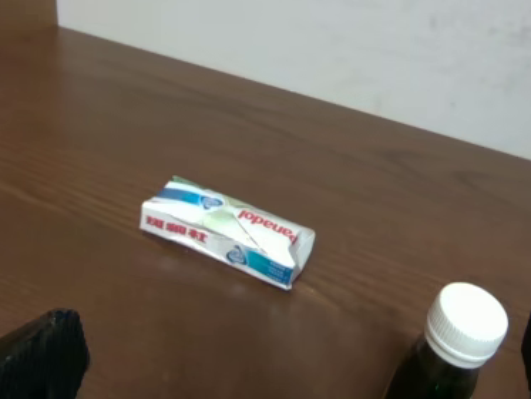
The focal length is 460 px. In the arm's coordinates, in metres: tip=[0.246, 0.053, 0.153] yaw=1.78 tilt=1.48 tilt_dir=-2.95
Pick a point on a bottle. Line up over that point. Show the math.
Bottle: at (434, 379)
Where the gripper would land: below the image
Offset right in the image ≈ 0.078 m
Offset up in the image ≈ 0.054 m
Image right, in the arm's axes = (cos(yaw), sin(yaw)) = (cos(1.78), sin(1.78)) = (-0.208, 0.978)
Image up, in the arm's axes = (-sin(yaw), cos(yaw)) = (-0.978, -0.208)
Move = offset right · image right + offset up · image up = 0.078 · (-0.208, 0.978) + 0.054 · (-0.978, -0.208) = (-0.069, 0.065) m
Target = tip + move = (0.246, 0.053) + (-0.069, 0.065) = (0.177, 0.118) m
Length of the move = √((-0.069)² + 0.065²) = 0.095 m
Already lined up (within 0.02 m)? 0.095 ≥ 0.02, so no
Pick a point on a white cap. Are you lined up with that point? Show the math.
White cap: at (466, 319)
Where the gripper would land: below the image
Offset right in the image ≈ 0.082 m
Offset up in the image ≈ 0.061 m
Image right, in the arm's axes = (cos(yaw), sin(yaw)) = (cos(1.78), sin(1.78)) = (-0.208, 0.978)
Image up, in the arm's axes = (-sin(yaw), cos(yaw)) = (-0.978, -0.208)
Move = offset right · image right + offset up · image up = 0.082 · (-0.208, 0.978) + 0.061 · (-0.978, -0.208) = (-0.077, 0.068) m
Target = tip + move = (0.246, 0.053) + (-0.077, 0.068) = (0.169, 0.121) m
Length of the move = √((-0.077)² + 0.068²) = 0.103 m
Lined up (within 0.02 m)? 0.103 ≥ 0.02, so no
